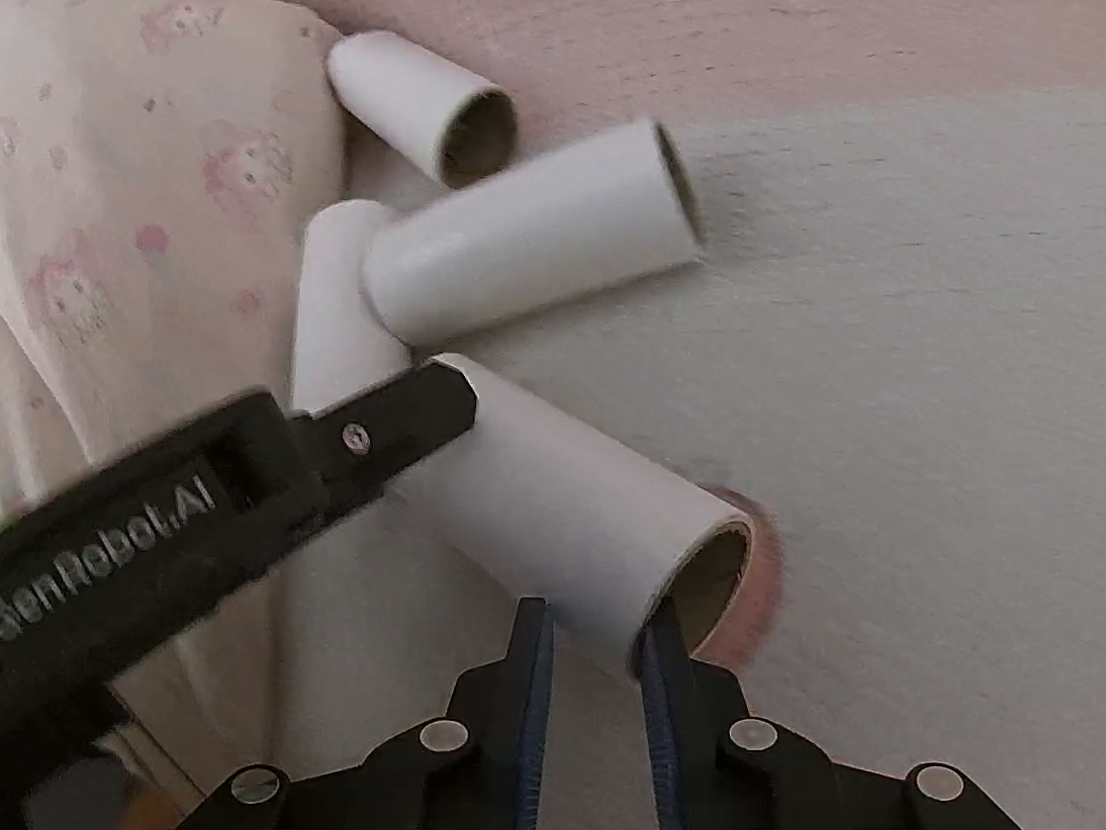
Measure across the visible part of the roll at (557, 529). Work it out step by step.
True size ~ 3.7 cm
Edge pixels: (521, 596), (609, 437)
Size in the image = sqrt((609 - 521)**2 + (596 - 437)**2) = 182 px
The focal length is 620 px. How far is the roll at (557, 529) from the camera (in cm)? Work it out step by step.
Distance = focal length * true size / size in the image = 620 * 3.7 / 182 = 12.6 cm
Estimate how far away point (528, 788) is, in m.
0.074
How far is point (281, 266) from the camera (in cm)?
21.9
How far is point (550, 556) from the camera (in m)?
0.117
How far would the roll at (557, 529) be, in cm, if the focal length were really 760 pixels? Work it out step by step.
Distance = focal length * true size / size in the image = 760 * 3.7 / 182 = 15.5 cm
